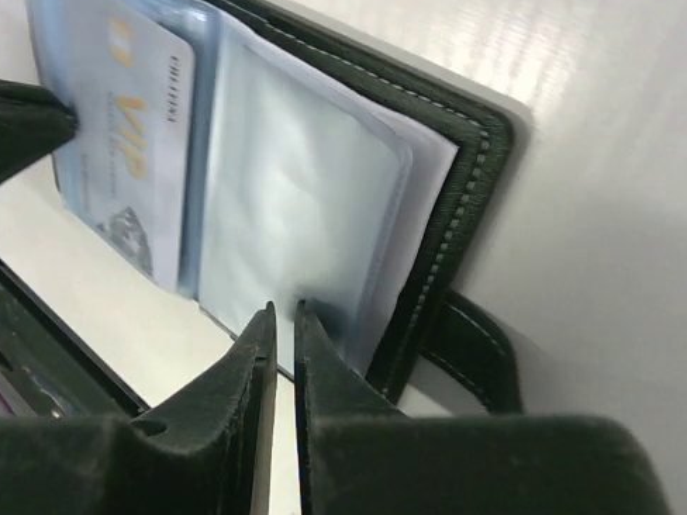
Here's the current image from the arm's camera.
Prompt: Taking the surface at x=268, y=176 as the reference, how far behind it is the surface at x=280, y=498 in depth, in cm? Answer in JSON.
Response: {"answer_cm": 7.8}

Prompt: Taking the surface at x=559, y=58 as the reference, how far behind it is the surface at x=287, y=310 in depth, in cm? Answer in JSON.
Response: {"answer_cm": 6.2}

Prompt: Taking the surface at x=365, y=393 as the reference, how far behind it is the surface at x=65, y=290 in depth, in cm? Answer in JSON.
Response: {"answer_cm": 17.7}

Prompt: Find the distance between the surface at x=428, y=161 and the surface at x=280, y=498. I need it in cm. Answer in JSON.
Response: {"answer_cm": 15.9}

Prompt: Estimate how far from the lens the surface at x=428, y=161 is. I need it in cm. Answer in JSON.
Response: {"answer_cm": 10.8}

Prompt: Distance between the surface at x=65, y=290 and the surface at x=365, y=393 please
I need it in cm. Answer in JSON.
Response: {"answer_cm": 22.8}

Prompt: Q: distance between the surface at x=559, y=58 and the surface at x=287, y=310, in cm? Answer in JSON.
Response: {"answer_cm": 9.2}

